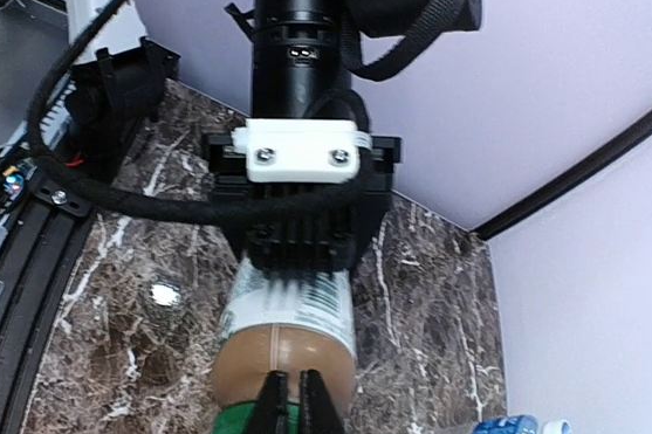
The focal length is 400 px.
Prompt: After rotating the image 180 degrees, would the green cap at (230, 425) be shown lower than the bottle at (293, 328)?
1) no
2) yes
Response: 1)

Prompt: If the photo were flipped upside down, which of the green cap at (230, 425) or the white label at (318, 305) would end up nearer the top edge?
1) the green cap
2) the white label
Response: 1)

